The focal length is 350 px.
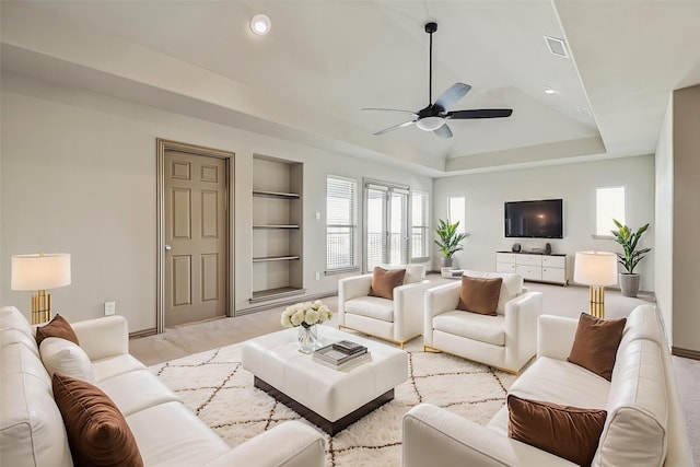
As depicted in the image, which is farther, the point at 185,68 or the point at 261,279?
the point at 261,279

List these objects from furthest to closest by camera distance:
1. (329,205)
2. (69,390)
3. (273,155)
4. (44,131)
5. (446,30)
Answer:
(329,205)
(273,155)
(446,30)
(44,131)
(69,390)

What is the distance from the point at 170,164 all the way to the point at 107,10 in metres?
1.65

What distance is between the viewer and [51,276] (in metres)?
2.53

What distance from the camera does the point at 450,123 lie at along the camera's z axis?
23.2ft

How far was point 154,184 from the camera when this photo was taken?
398 centimetres

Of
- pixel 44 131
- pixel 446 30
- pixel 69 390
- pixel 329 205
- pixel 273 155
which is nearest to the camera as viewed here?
pixel 69 390

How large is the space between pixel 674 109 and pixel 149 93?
522 centimetres

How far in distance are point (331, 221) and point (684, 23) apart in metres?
4.81

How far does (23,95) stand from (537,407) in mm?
4481

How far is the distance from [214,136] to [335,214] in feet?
8.15

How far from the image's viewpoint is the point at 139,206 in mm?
3881

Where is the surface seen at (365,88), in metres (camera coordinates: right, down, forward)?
(0.23, -2.08, 4.99)

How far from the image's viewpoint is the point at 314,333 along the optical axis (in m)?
2.65

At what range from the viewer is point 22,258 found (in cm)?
245

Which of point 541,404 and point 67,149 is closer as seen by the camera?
point 541,404

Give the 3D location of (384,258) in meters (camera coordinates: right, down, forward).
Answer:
(0.73, 0.53, 7.41)

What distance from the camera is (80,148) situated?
3.47m

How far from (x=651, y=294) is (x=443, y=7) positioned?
611cm

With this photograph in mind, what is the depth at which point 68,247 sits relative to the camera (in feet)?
11.2

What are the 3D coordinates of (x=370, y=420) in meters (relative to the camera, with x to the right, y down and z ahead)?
(0.13, 1.18, 2.21)

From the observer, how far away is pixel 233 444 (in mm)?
2000

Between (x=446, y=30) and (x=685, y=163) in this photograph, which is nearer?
(x=685, y=163)
